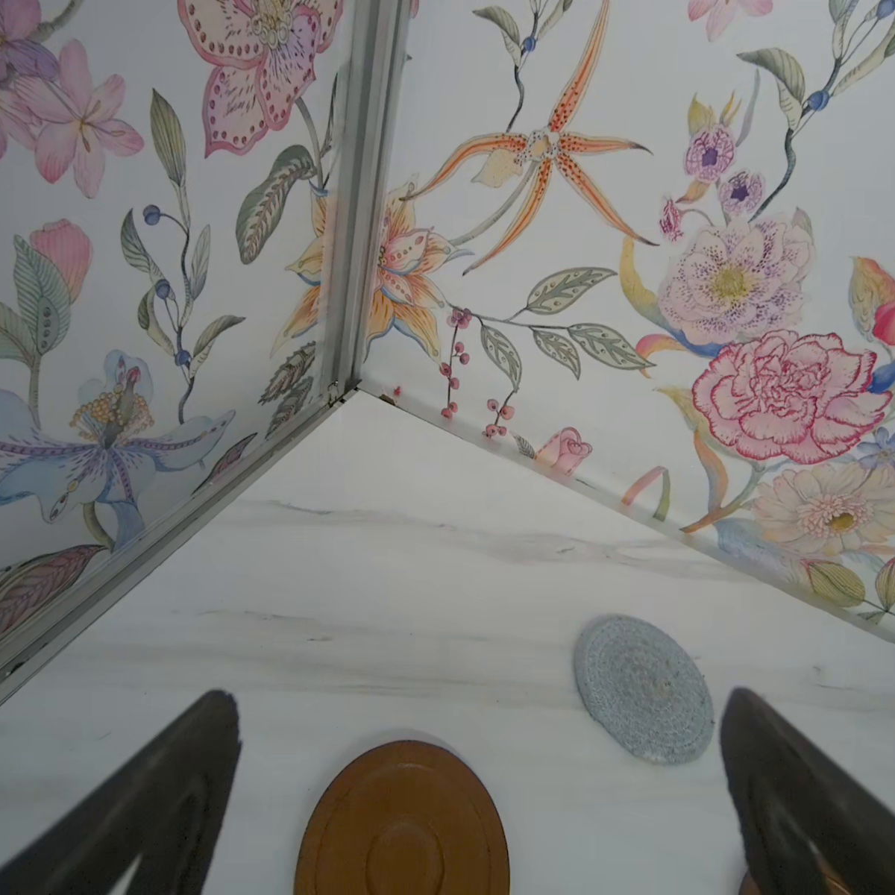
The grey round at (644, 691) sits 0.332 meters from the gripper's fingertips.
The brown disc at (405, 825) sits 0.232 meters from the gripper's fingertips.
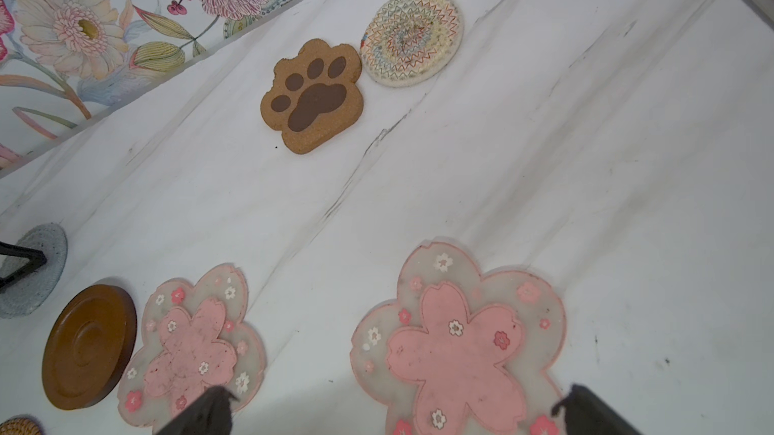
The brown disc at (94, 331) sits 0.394 meters from the gripper's fingertips.
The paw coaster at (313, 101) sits 0.307 meters from the gripper's fingertips.
